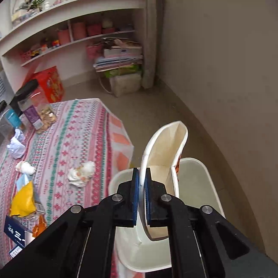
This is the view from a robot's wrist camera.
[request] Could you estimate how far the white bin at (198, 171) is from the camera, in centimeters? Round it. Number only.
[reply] 29
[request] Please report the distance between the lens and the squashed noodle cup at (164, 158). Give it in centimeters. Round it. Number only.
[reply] 15
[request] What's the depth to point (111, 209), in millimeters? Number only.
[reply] 67
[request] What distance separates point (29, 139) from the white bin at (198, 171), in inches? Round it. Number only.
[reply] 21
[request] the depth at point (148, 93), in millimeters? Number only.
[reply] 920
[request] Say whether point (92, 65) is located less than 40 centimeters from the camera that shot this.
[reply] no
